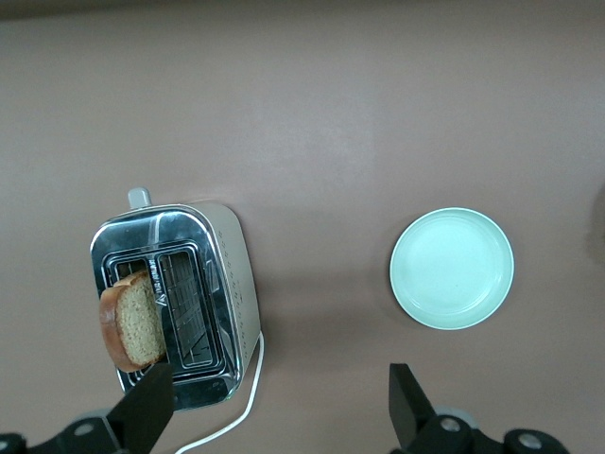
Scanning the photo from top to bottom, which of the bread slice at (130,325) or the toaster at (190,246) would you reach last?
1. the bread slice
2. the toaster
1
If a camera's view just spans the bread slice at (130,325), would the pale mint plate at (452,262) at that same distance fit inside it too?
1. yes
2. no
2
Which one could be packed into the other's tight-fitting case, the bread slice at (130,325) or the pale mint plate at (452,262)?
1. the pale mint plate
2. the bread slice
2
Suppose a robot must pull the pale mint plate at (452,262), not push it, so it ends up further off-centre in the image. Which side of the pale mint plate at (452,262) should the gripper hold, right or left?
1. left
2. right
2
